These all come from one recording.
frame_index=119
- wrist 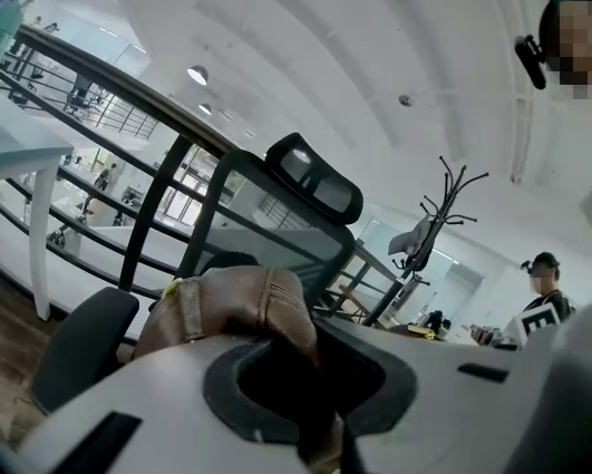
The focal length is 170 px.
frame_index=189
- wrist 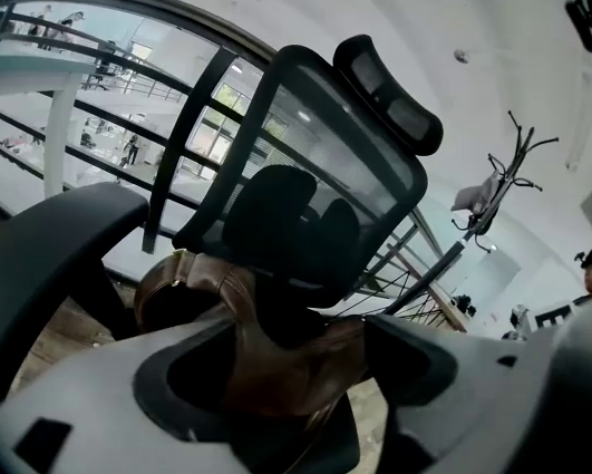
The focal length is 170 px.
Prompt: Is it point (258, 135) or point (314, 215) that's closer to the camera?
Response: Point (258, 135)

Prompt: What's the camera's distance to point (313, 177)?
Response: 1.1 feet

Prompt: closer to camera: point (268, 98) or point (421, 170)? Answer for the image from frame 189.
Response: Point (268, 98)

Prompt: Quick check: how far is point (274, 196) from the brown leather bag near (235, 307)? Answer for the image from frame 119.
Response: 1.4 feet

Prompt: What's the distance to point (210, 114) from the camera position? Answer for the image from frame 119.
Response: 14.3 feet

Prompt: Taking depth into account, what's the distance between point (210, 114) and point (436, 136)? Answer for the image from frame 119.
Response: 20.0 feet

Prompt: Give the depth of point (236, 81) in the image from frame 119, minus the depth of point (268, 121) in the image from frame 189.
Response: 9.2 feet

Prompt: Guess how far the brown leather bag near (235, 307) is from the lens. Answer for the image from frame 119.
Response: 0.3 feet

